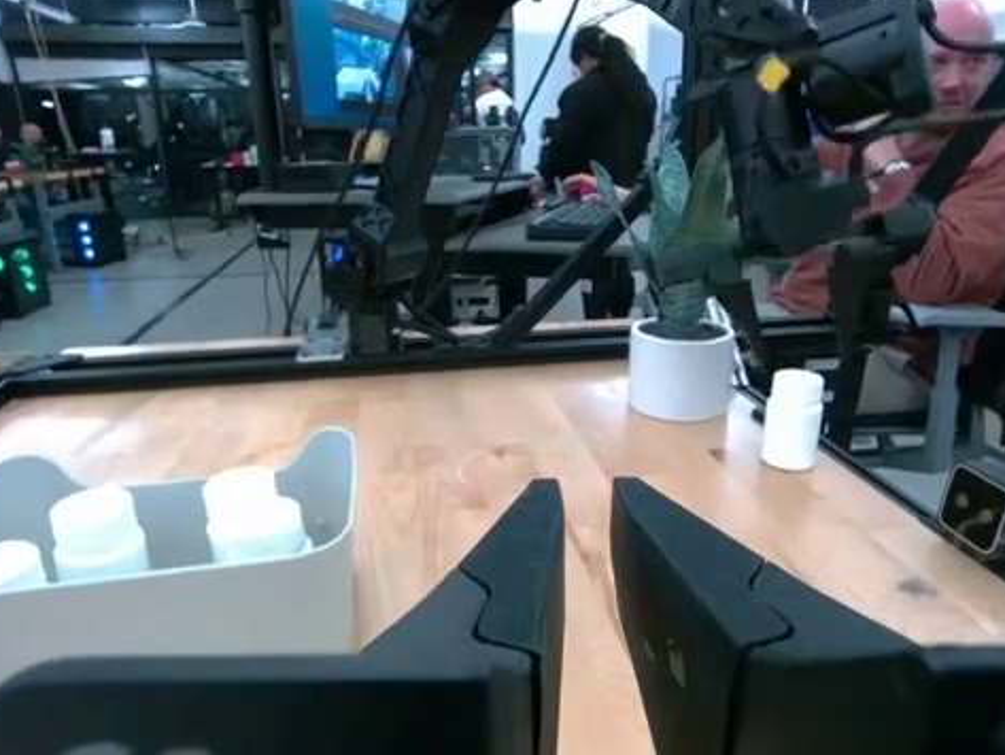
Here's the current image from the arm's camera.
Query: What's the distance between the white pot near (x=678, y=368) and the bottle near (x=793, y=417) (metres)?
Result: Somewhere around 0.120 m.
Query: Tell me how wide the bottle near (x=793, y=417) is. Give it in metres.
Result: About 0.040 m.
Query: Need depth of the bottle near (x=793, y=417) from the camera. Give it in metres.
Result: The depth is 0.520 m.
Query: What is the real-world size of the bottle near (x=793, y=417) at its longest (metres)?
Result: It comes to about 0.076 m.
